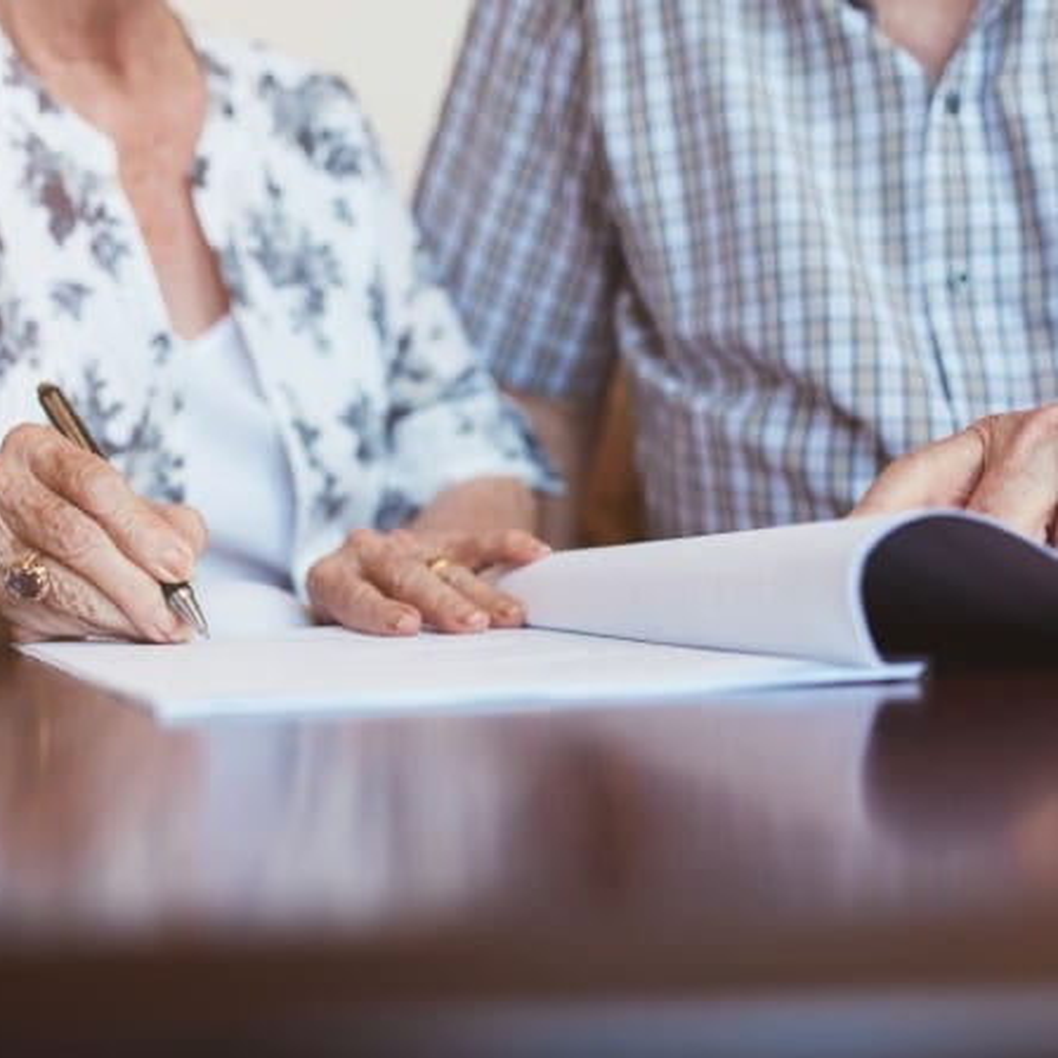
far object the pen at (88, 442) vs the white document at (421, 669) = The pen
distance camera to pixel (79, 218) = 1.4 m
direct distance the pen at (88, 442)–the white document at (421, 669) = 0.3 m
